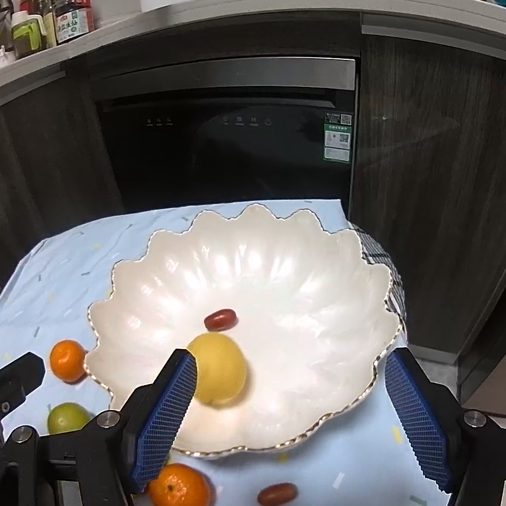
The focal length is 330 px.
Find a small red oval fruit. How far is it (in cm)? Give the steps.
Pixel: (222, 320)
Edge pixels: (206, 326), (236, 314)
Span in pixels = √((236 − 206)² + (326 − 314)²) = 32 px
Physical span ≈ 3.3 cm
Distance from the camera = focal length × physical span / span in pixels = 330 × 3.3 / 32 = 34.0 cm
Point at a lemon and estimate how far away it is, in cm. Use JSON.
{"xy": [222, 368], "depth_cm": 23.8}
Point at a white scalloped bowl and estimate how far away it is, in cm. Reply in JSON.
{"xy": [313, 332], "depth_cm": 31.9}
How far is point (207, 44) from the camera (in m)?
0.441
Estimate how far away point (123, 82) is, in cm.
53.2
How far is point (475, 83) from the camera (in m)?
0.351
